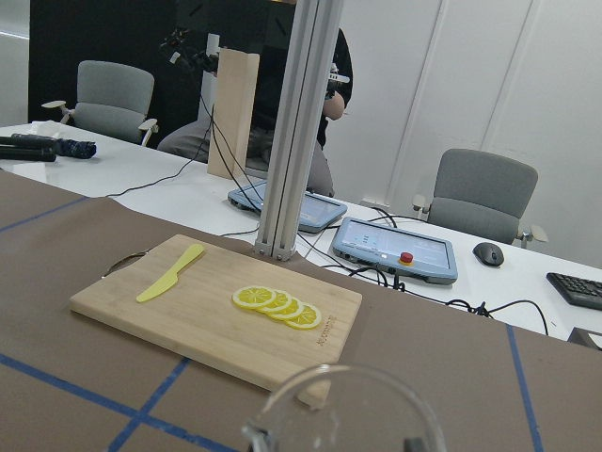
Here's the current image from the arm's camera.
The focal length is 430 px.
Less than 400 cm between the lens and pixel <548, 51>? yes
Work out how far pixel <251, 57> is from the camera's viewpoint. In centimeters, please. 131.9 cm
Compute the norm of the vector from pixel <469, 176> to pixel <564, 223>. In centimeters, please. 79.7 cm
